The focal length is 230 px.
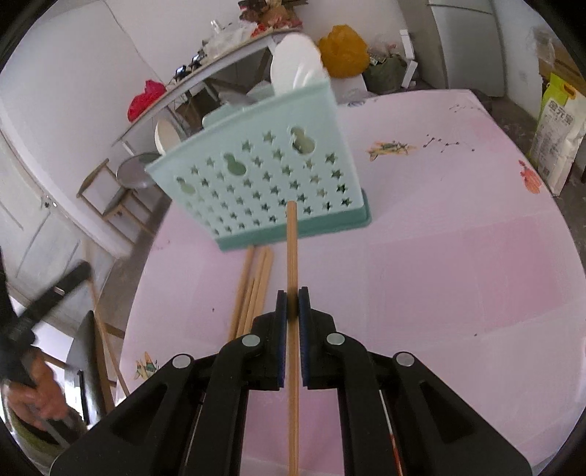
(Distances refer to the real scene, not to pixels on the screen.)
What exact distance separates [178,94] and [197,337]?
1075mm

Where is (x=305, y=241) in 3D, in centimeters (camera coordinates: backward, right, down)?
(-23.4, 1.6, -0.1)

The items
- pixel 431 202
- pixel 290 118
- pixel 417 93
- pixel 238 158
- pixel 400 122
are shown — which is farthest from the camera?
pixel 417 93

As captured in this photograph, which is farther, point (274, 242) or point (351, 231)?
point (274, 242)

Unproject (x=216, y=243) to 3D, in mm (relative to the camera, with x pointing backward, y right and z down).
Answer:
(-295, -100, 2)

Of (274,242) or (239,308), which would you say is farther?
(274,242)

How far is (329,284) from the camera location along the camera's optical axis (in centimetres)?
19.5

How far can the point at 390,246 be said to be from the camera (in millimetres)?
190

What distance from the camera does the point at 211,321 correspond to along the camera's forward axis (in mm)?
221

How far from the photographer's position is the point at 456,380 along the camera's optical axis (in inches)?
4.02

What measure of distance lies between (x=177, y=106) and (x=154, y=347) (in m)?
2.070

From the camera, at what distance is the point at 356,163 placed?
27.6cm

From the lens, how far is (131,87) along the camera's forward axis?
1.437 m

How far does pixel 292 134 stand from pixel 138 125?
1.303 metres

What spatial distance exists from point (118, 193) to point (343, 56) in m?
1.931

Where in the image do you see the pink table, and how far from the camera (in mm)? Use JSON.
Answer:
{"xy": [439, 256], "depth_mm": 163}

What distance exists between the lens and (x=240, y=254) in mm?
263

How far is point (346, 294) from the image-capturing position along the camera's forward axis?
0.182m
